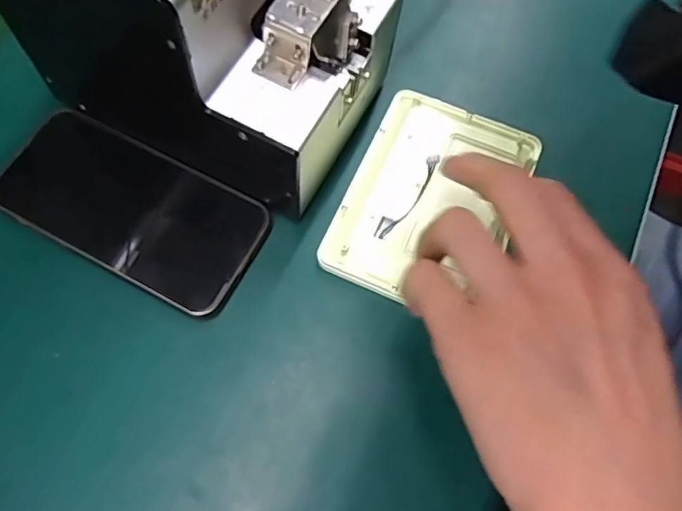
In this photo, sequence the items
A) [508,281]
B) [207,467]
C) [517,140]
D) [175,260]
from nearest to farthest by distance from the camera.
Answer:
[508,281] < [207,467] < [175,260] < [517,140]

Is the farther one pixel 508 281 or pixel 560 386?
pixel 508 281

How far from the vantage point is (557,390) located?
0.19 meters

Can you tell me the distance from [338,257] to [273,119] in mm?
86

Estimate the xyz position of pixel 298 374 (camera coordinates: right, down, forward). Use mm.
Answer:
(-24, 66, 299)

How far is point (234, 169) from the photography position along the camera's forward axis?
1.084 feet

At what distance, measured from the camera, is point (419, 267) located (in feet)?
0.75

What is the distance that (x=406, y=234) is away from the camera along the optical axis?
32.2 cm

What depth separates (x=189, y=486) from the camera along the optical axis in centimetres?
27.6

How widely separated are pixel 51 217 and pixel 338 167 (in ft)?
0.58

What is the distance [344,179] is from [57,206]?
6.87 inches

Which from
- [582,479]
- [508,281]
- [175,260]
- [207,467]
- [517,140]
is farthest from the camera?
[517,140]

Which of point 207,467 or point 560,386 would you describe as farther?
point 207,467

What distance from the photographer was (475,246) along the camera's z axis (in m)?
0.22

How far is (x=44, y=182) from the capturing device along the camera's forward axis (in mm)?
321

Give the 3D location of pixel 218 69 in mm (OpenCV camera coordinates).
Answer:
(-65, -99, 287)

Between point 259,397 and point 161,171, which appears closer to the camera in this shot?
point 259,397

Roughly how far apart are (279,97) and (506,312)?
16.3cm

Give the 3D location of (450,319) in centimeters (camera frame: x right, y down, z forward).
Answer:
(4.1, 2.4, 20.8)

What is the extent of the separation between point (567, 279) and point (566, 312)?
0.01 metres

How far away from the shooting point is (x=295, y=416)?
0.954ft

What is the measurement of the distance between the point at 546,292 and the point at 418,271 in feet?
0.16

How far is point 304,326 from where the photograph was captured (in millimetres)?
310
